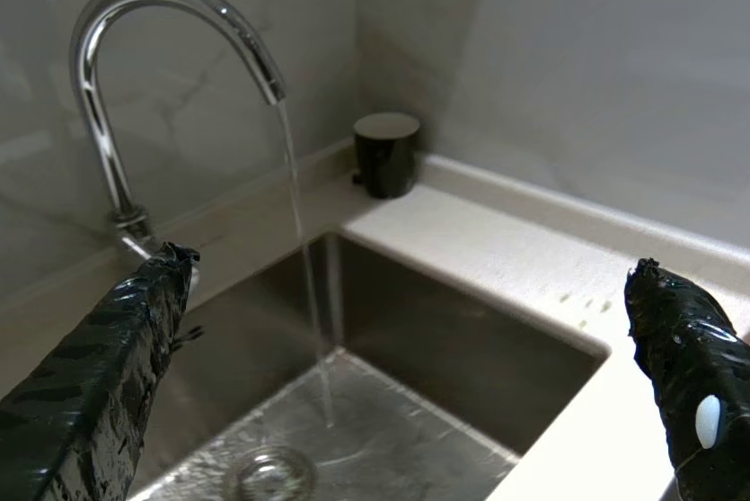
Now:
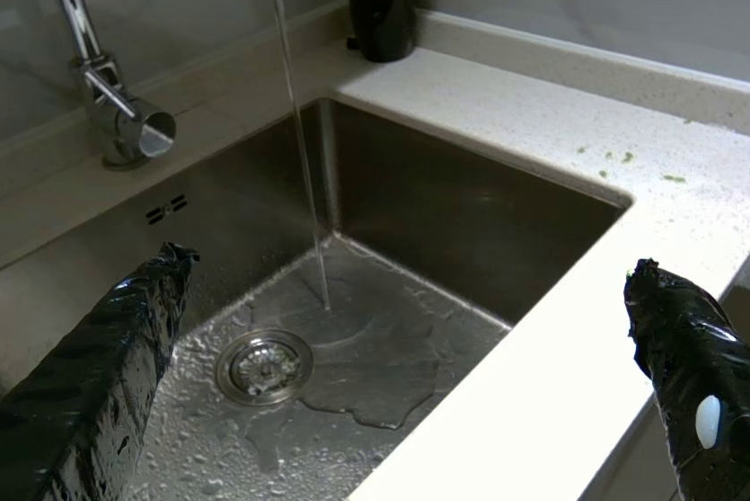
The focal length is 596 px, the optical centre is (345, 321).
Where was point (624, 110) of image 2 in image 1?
[603, 257]
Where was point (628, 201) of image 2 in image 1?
[605, 352]
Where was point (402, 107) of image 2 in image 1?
[402, 246]
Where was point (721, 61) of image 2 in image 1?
[686, 222]
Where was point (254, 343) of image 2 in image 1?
[261, 459]
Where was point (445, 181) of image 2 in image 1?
[441, 314]
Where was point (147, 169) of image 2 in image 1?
hidden
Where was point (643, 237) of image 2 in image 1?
[619, 390]
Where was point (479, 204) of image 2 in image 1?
[472, 338]
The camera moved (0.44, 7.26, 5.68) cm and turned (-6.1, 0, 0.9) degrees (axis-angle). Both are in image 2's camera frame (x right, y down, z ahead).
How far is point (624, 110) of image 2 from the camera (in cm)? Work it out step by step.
In image 1: (603, 257)
Lens distortion: small
Corrected for the turn = (603, 257) rotated by (6.1, 0, -0.9) degrees = (606, 188)
Shift in y = 188 − 110 = 78 px
Pixels from centre = 188 − 321 = -133 px
Depth = (focal length × move down − pixels from centre × move ahead) ÷ shift = (596 × 7.26 − (-133) × 5.68) ÷ 78 = (4326.96 − (-755.44)) ÷ 78 = 5082.4 ÷ 78 = 65.2 cm
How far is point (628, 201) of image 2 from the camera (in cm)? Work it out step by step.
In image 1: (605, 352)
Lens distortion: small
Corrected for the turn = (605, 352) rotated by (6.1, 0, -0.9) degrees = (605, 284)
Shift in y = 284 − 201 = 83 px
Pixels from centre = 284 − 321 = -37 px
Depth = (focal length × move down − pixels from centre × move ahead) ÷ shift = (596 × 7.26 − (-37) × 5.68) ÷ 83 = (4326.96 − (-210.16)) ÷ 83 = 4537.12 ÷ 83 = 54.7 cm
